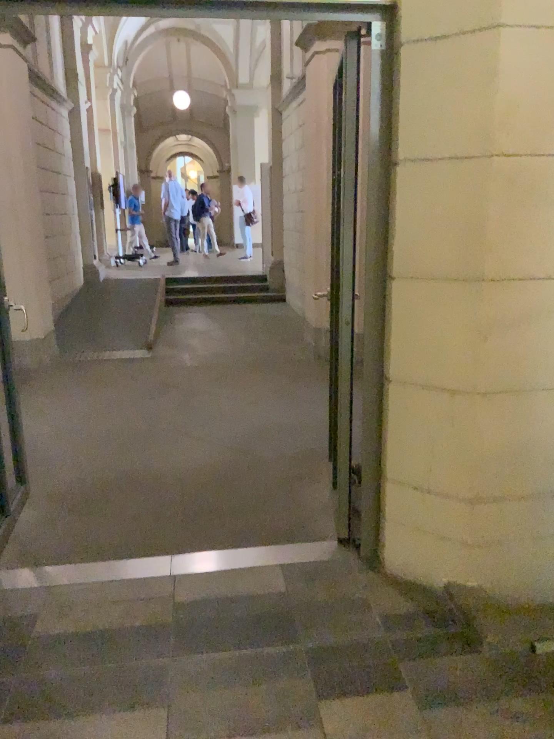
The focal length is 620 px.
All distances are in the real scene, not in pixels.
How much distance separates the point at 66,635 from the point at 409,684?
3.96ft

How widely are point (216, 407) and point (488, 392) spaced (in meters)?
2.85

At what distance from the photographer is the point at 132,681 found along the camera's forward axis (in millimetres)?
1986

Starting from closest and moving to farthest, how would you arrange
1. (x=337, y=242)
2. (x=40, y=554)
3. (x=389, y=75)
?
(x=389, y=75), (x=40, y=554), (x=337, y=242)

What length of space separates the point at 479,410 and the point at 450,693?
930 mm

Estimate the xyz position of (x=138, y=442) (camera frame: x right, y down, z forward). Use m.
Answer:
(-0.91, 0.53, 4.09)

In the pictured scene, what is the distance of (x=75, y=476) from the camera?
3.54m

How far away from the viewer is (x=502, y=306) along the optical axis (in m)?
2.14

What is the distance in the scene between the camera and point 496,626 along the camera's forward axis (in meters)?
2.20

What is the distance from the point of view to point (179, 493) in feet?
11.0

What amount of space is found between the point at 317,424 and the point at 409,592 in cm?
205

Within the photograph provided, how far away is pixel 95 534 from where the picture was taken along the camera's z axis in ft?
9.57

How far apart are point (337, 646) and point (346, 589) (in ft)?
1.15

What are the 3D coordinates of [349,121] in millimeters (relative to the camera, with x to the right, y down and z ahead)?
(341, -1117, 2867)

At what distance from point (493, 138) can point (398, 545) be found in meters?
1.59

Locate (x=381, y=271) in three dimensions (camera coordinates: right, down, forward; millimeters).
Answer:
(411, -352, 2408)

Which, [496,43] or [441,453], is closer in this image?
[496,43]

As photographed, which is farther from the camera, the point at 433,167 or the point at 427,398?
the point at 427,398

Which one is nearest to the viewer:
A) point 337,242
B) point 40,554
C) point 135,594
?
point 135,594

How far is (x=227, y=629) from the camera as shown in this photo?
2.23 meters

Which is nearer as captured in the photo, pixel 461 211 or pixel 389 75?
pixel 461 211

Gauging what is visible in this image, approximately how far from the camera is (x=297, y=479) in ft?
11.5

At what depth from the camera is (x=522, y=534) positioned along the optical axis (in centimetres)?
237
